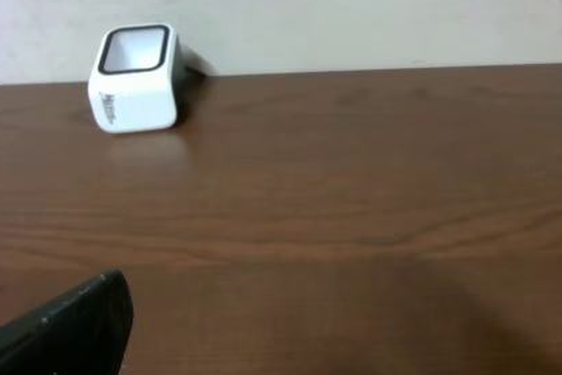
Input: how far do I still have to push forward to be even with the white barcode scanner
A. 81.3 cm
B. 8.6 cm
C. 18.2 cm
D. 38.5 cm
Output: D
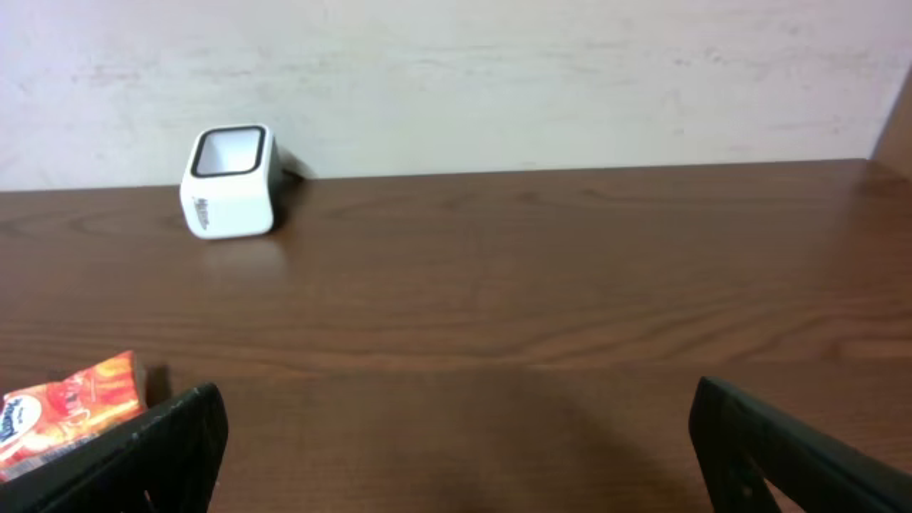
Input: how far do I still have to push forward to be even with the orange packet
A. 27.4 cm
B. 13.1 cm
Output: B
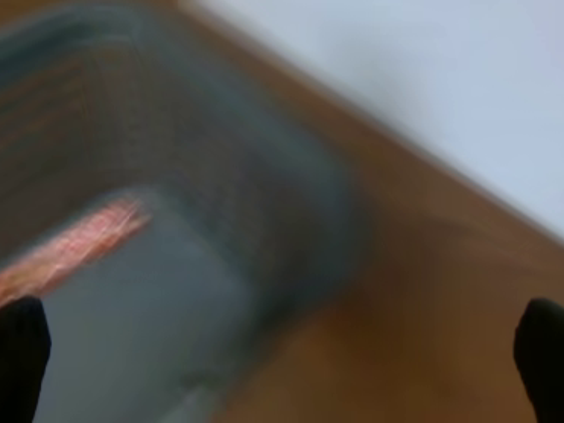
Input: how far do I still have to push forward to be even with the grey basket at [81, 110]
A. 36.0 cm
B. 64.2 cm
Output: A
